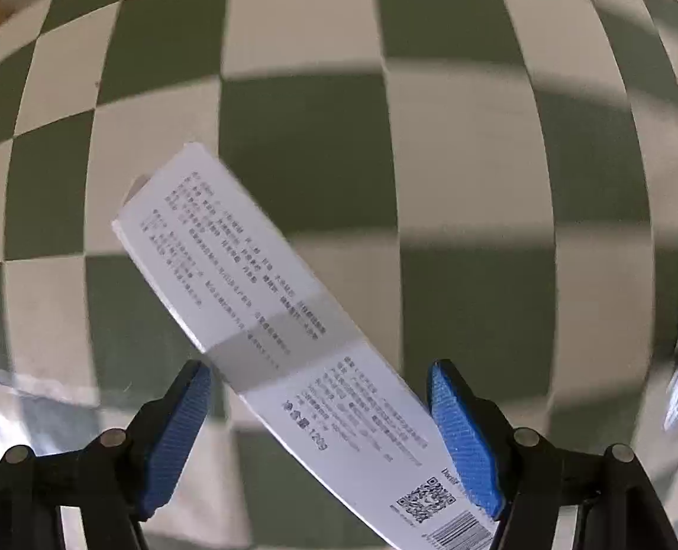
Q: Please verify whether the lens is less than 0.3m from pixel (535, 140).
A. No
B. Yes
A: B. Yes
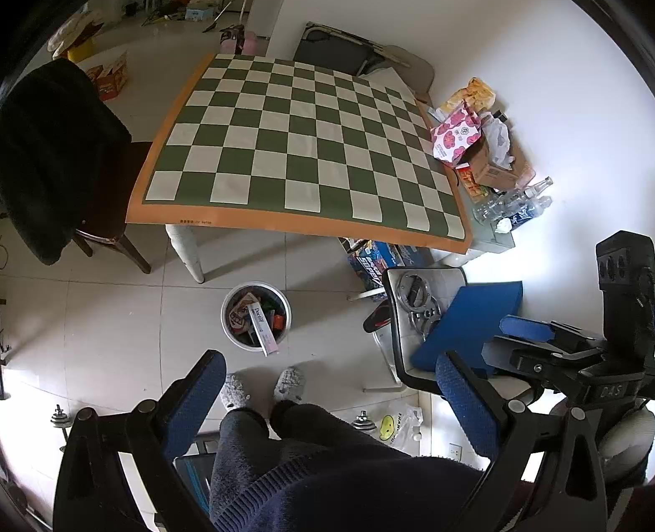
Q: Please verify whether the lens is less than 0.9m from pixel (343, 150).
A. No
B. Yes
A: B. Yes
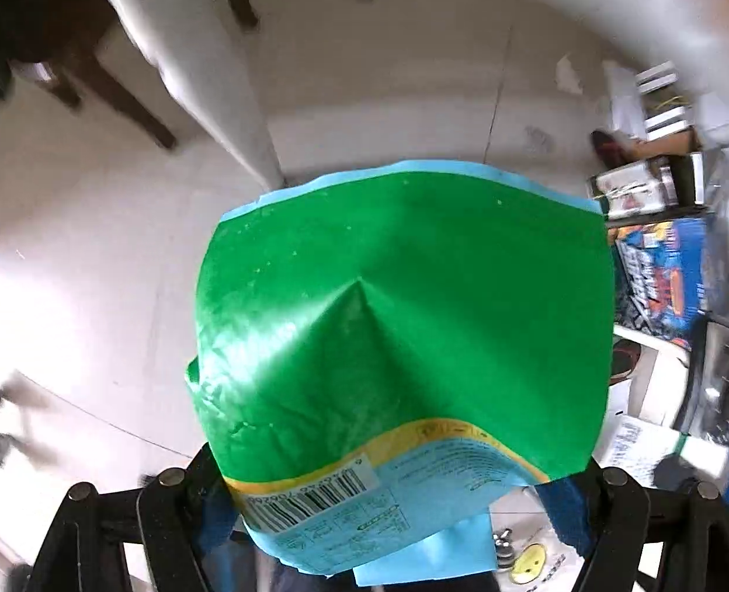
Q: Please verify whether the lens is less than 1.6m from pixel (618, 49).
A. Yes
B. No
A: A. Yes
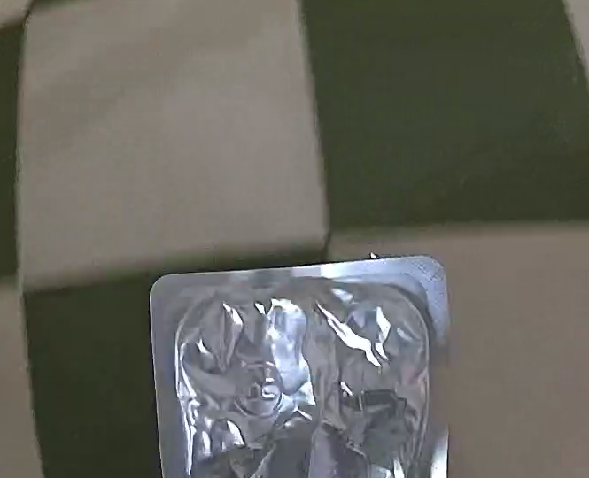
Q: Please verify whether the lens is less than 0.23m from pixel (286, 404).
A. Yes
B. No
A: A. Yes
